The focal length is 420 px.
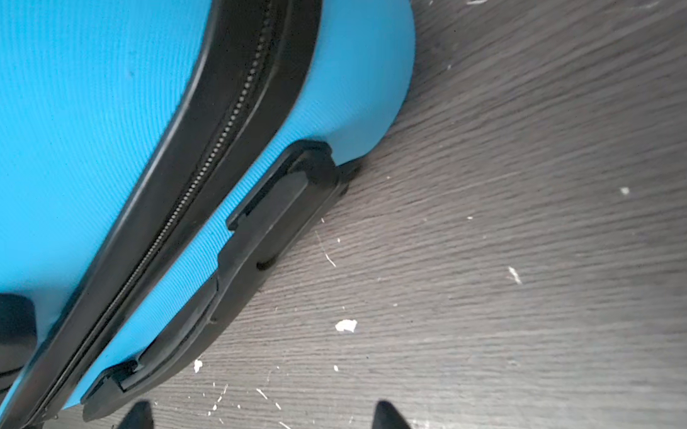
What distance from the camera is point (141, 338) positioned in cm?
18.2

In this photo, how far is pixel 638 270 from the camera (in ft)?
0.493

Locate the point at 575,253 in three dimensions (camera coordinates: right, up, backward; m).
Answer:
(0.075, -0.011, -0.159)

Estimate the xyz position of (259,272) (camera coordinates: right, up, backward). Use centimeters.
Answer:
(-3.3, -2.0, -15.8)

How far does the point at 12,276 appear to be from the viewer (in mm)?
99

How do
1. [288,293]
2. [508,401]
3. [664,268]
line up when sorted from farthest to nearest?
[288,293] → [508,401] → [664,268]

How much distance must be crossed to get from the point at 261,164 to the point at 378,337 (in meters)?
0.112

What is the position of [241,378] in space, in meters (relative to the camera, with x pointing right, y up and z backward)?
(-0.066, -0.095, -0.265)

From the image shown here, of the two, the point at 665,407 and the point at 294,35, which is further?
the point at 665,407

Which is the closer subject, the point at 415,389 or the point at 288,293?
the point at 415,389

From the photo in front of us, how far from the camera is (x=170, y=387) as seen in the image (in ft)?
1.033

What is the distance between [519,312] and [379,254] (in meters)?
0.059

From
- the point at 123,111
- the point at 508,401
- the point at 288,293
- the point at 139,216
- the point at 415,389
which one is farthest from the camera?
the point at 288,293

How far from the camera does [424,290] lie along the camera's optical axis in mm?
191

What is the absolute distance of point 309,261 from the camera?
22.7cm

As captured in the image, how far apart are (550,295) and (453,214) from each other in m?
0.041

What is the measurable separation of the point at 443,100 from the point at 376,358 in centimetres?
11.2

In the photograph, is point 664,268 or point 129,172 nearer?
point 129,172

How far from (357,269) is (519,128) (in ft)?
0.295

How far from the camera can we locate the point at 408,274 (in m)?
0.195

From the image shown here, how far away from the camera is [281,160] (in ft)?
0.423

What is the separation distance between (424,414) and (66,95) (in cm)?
17.9

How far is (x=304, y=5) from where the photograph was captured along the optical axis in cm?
9.8
